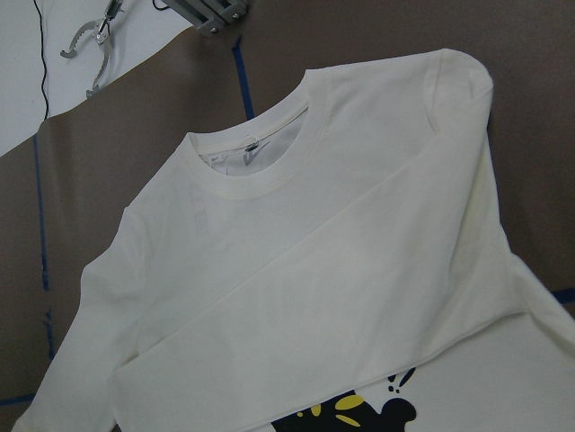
1. Is the surface at (181, 322) out past 70cm from the camera?
no
2. Please report the distance between the lens and the surface at (228, 292). Measure in cm.
45.4cm
3. In this picture, how far from the camera is the surface at (143, 367)? Measure in cm.
50.1cm
4. How far back is the surface at (345, 72) relative to the surface at (433, 315), as seen by the camera? Measure in cm.
6.8cm
5. what is distance of the surface at (38, 124) to the camera
Measure in cm.
86.6cm
6. What's the range from the camera to the surface at (239, 142)? Measure in cm.
47.0cm
7. Say how far the surface at (181, 322) is from the surface at (239, 142). Measure in cm.
21.7cm
